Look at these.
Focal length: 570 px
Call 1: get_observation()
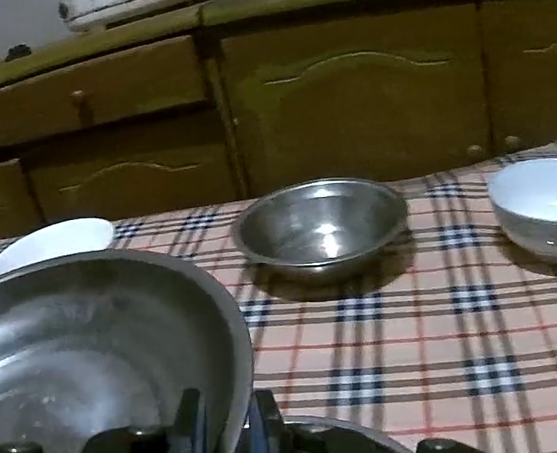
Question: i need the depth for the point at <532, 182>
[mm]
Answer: 529

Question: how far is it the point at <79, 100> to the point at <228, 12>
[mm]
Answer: 268

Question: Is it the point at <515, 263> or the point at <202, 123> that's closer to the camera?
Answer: point at <515, 263>

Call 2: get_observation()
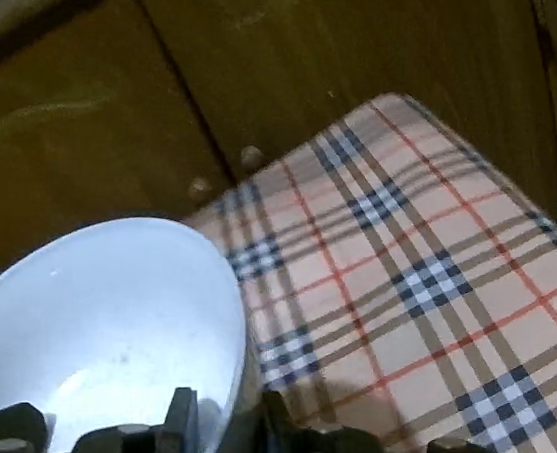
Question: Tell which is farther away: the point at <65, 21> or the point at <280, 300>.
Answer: point at <65, 21>

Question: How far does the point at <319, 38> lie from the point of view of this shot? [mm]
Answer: 519

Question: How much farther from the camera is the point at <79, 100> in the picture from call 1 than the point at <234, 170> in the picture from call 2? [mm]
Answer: 253

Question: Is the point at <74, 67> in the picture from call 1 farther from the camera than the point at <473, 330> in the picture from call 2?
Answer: Yes.

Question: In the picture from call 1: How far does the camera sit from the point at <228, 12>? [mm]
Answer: 765

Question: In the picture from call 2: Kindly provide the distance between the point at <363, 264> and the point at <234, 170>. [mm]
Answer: 238

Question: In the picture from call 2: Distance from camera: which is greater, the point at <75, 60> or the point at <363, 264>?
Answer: point at <75, 60>

